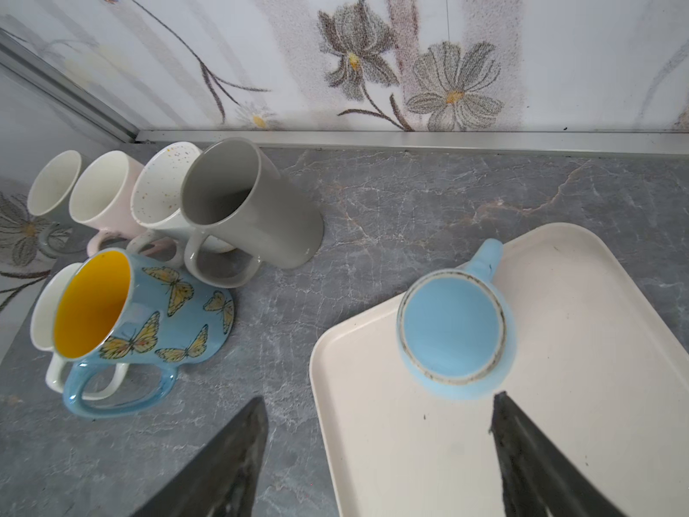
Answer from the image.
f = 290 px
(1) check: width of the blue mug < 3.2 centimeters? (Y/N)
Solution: N
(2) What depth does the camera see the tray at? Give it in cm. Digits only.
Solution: 20.5
